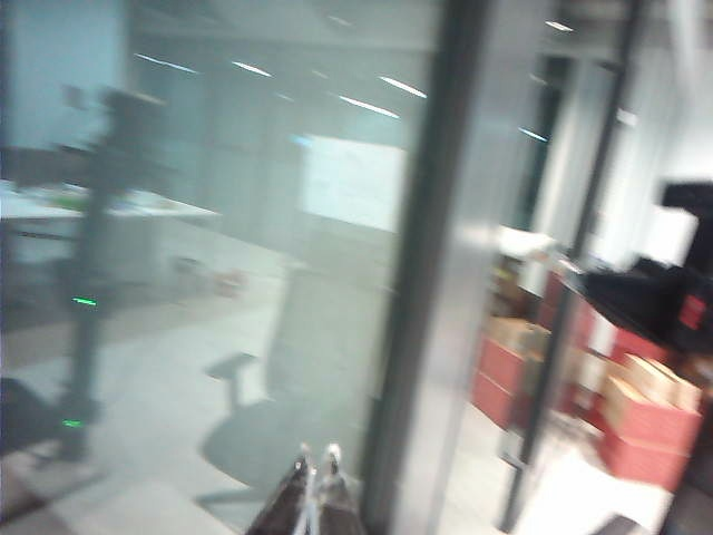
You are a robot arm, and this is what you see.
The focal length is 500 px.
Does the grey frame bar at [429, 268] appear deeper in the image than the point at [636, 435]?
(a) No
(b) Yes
a
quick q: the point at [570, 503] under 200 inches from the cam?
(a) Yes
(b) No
a
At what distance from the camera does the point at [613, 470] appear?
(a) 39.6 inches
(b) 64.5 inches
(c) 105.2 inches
c
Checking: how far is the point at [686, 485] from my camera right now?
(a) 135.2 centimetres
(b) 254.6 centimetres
a
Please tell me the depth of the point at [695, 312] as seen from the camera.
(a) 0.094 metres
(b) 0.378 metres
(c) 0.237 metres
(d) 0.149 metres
b
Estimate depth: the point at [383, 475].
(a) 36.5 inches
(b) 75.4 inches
a
